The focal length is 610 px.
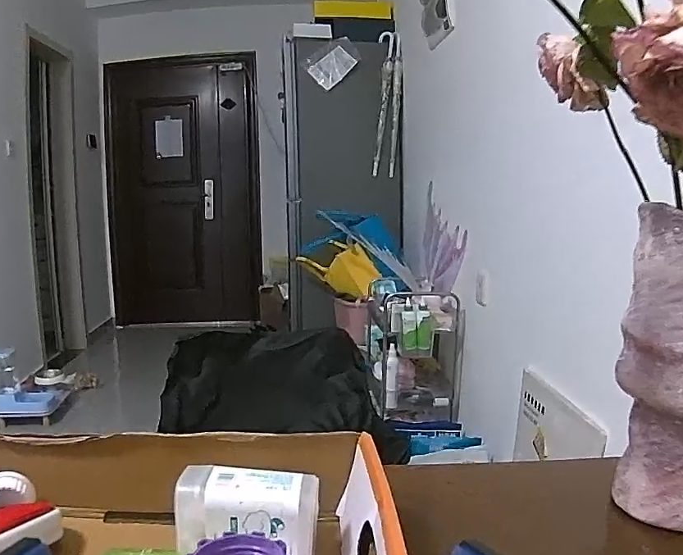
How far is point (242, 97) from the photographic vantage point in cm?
456.2

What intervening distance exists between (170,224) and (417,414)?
3146 millimetres

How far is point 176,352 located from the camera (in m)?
1.437

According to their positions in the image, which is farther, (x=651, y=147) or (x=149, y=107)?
(x=149, y=107)

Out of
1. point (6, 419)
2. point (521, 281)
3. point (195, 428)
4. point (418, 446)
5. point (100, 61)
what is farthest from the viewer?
point (100, 61)

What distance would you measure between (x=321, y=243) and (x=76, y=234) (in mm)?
1964

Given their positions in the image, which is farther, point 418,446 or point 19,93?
point 19,93

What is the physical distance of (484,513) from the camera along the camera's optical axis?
0.440 meters

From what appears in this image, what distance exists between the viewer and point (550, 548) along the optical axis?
38.8cm

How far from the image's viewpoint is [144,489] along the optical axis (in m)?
0.408

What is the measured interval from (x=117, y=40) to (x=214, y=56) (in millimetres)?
773

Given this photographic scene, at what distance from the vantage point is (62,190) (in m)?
3.773

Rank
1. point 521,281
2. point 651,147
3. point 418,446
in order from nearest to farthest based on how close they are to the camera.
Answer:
1. point 651,147
2. point 521,281
3. point 418,446

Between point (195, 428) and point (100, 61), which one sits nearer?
point (195, 428)

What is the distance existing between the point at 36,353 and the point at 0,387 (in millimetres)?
633

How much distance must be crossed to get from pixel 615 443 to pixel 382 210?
2.133 meters

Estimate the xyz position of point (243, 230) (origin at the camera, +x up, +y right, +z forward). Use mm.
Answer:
(367, -747, 4679)

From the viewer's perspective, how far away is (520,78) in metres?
1.460

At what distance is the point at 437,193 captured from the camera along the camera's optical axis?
233.8cm

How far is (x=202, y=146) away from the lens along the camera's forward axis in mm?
4566

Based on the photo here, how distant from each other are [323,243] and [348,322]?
1.307ft

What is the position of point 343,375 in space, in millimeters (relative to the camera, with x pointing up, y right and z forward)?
(-239, 7, 1492)

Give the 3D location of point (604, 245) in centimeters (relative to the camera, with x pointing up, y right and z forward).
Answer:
(7.8, 49.6, 108.1)
